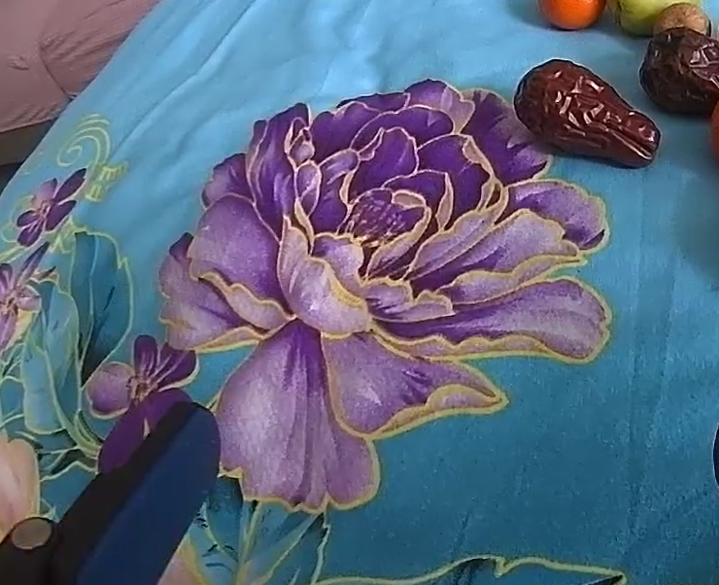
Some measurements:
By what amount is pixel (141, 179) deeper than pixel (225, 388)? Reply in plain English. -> Something like 88 mm.
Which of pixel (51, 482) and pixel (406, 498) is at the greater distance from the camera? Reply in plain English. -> Probably pixel (51, 482).
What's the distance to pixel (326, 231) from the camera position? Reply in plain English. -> It's about 228 mm away.
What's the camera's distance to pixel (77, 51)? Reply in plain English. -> Pixel (77, 51) sits about 770 mm away.
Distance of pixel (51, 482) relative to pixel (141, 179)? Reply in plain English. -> About 157 mm.
